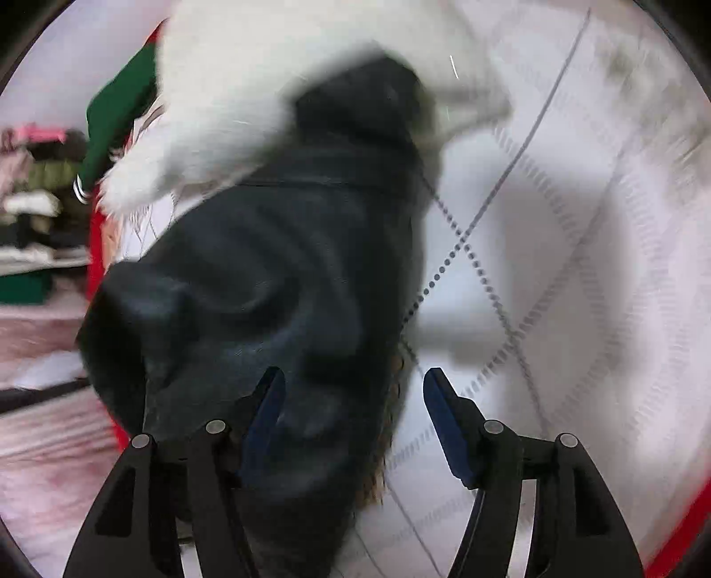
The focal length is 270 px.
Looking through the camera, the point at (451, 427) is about 0.073 m away.
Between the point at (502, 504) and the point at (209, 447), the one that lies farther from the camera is the point at (209, 447).
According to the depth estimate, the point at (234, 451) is 0.063 m from the camera.
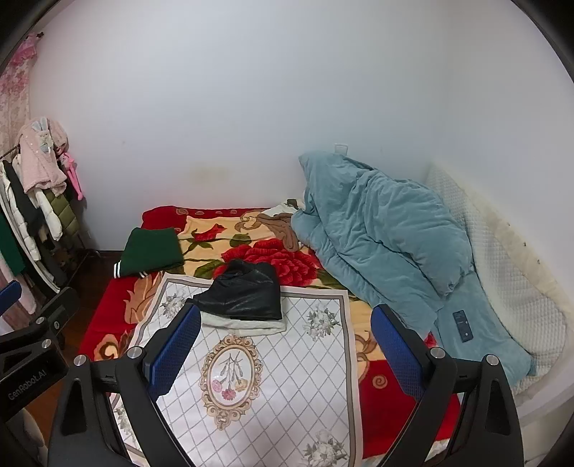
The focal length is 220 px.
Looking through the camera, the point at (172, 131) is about 1.144 m away.
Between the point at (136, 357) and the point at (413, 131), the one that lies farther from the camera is the point at (413, 131).
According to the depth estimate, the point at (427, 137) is 1.352 m from the camera.
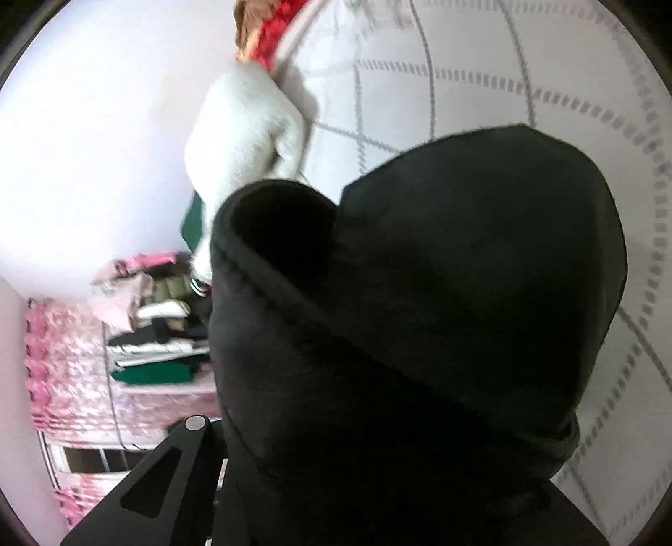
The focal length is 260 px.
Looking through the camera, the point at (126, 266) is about 1.549 m away.
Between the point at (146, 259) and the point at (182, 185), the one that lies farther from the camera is the point at (146, 259).
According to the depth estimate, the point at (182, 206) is 1.339 m from the camera.
